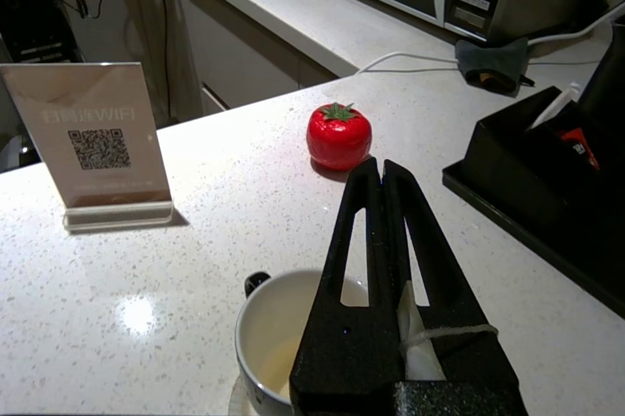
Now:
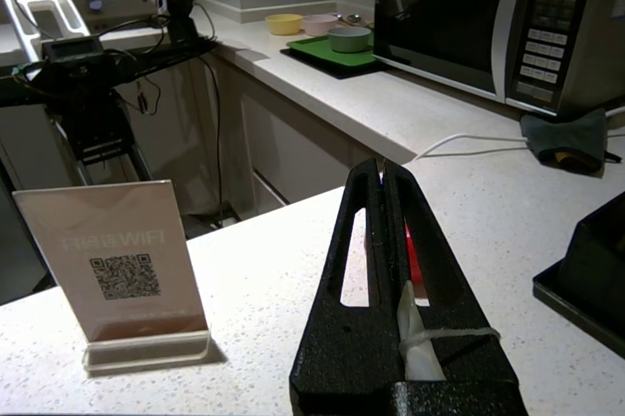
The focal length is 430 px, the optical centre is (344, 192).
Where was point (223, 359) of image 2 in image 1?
[186, 223]
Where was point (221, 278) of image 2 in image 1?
[181, 164]
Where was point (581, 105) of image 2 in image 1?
[510, 34]
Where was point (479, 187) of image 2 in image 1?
[411, 100]
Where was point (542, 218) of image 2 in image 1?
[459, 127]
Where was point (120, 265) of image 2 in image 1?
[95, 138]
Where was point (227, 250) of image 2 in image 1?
[184, 141]
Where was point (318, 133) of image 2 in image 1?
[269, 47]
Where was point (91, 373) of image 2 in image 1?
[71, 232]
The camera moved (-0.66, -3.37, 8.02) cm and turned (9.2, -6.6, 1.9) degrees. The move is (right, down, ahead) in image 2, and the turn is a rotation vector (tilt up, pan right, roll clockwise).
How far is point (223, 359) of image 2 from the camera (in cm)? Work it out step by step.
Same point in image 1: (186, 223)
Lens distortion: small
Without the rotation = (186, 223) rotated by (-9.2, 6.6, -1.9) degrees = (239, 296)
Shift in y = 296 - 359 = -63 px
Pixels from centre = 296 - 192 = 104 px
Depth = (focal length × move down - pixels from centre × move ahead) / shift = (430 × (-3.37) - 104 × 8.02) / (-63) = (-1449.1 - 834.08) / (-63) = -2283.18 / (-63) = 36.2 cm
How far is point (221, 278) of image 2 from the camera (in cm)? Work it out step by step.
Same point in image 1: (181, 164)
Lens distortion: small
Without the rotation = (181, 164) rotated by (-9.2, 6.6, -1.9) degrees = (235, 237)
Shift in y = 237 - 278 = -41 px
Pixels from centre = 237 - 192 = 45 px
Depth = (focal length × move down - pixels from centre × move ahead) / shift = (430 × (-3.37) - 45 × 8.02) / (-41) = (-1449.1 - 360.9) / (-41) = -1810 / (-41) = 44.1 cm
